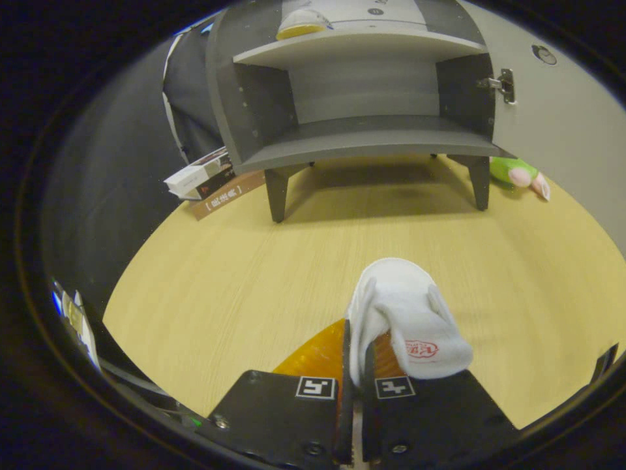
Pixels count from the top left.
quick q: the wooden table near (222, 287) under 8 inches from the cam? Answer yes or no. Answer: no
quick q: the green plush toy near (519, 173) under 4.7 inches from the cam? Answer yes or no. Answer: no
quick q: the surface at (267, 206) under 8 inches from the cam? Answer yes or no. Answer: no
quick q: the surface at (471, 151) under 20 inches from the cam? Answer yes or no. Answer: yes
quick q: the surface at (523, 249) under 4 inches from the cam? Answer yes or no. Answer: no
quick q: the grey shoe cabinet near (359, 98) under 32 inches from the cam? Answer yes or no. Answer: yes
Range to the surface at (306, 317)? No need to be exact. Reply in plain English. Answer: The camera is 8 inches from the surface at (306, 317).
